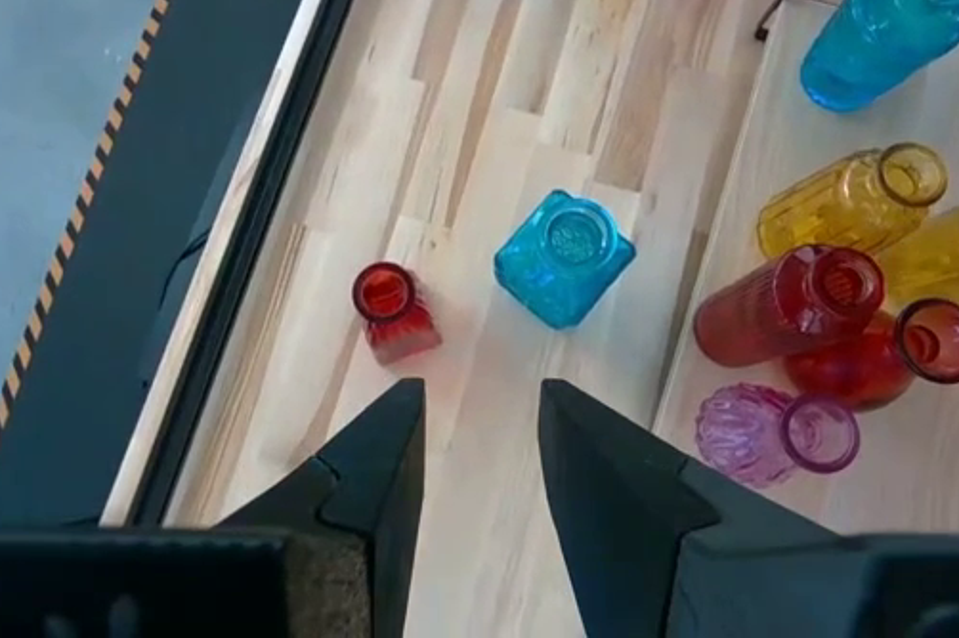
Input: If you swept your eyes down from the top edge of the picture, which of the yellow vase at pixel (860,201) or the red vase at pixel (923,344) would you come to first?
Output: the yellow vase
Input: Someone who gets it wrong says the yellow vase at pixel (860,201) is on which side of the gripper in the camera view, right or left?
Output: left
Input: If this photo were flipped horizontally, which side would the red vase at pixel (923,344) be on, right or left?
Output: left
